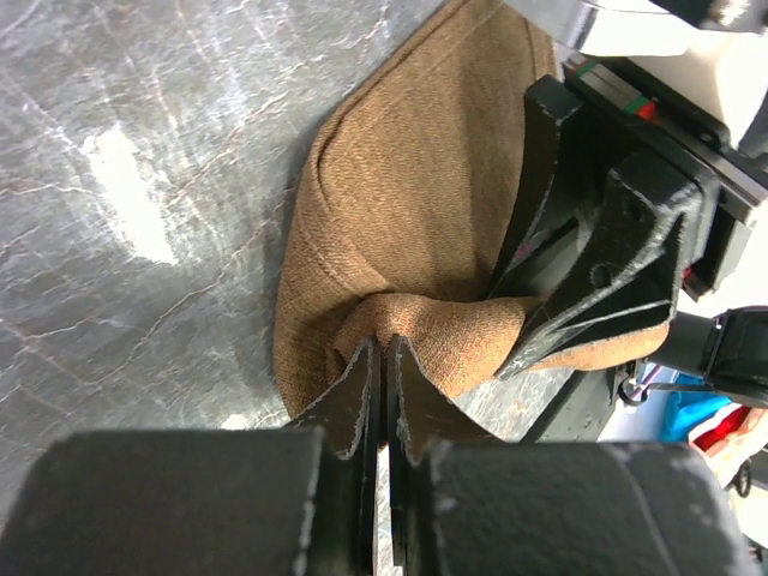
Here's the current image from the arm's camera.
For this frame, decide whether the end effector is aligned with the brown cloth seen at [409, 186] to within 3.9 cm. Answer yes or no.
Yes.
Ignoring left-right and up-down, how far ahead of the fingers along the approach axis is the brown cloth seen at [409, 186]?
Approximately 6.0 cm.
